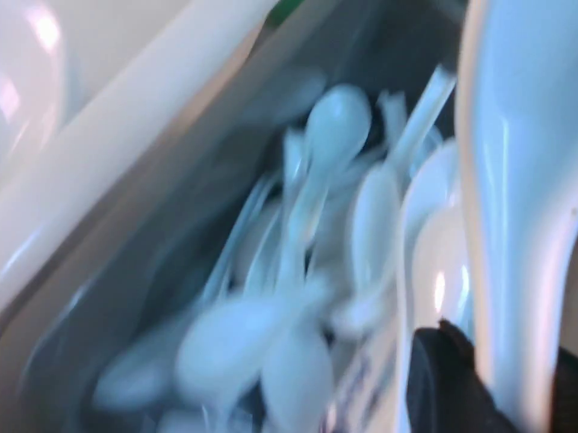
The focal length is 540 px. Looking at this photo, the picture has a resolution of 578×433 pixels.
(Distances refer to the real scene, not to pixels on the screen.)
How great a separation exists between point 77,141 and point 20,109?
8.7 centimetres

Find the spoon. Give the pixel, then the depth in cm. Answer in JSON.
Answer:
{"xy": [527, 150], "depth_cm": 9.2}

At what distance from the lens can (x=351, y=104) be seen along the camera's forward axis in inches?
13.64

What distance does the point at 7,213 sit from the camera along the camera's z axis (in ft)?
0.55

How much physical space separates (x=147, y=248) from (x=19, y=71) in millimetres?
101

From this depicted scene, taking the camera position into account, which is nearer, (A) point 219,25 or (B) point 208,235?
(A) point 219,25

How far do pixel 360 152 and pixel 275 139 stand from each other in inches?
2.02

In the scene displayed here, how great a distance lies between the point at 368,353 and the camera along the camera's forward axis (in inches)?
9.89

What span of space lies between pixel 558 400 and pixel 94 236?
0.17 m

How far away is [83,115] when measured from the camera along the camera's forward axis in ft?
0.59

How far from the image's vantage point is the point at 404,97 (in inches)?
13.85

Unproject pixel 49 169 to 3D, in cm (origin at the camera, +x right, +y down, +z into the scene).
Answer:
(-7.7, -1.5, 17.4)

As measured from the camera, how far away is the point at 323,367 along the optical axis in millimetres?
272

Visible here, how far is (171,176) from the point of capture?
0.748ft

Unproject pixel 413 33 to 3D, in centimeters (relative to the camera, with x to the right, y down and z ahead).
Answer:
(7.8, -11.5, 34.8)

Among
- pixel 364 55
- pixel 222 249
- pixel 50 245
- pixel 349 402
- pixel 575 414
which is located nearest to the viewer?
pixel 575 414

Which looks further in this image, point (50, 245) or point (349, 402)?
point (349, 402)

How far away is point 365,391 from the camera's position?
0.799 ft
